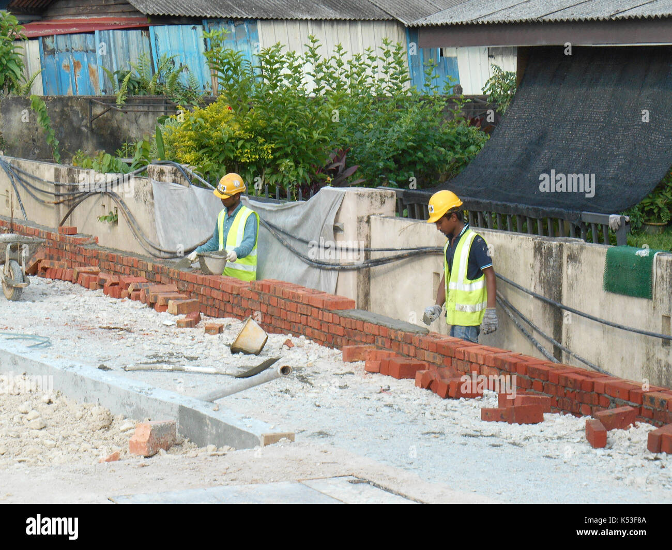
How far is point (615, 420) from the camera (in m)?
10.728
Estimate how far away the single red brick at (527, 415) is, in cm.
1132.9
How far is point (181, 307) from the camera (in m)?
18.314
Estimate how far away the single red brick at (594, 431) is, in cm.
1030.8
